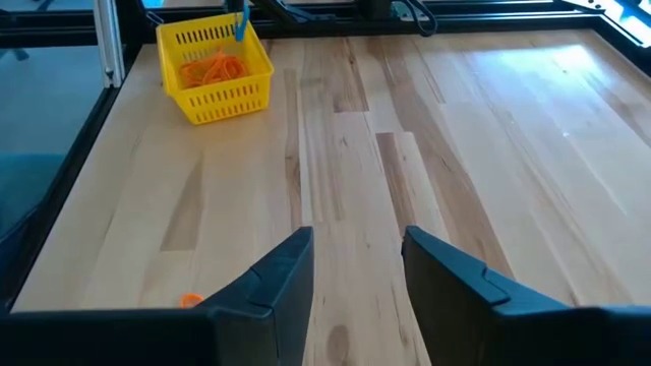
**Fingertips to the yellow basket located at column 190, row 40, what's the distance, in inches?**
17.0

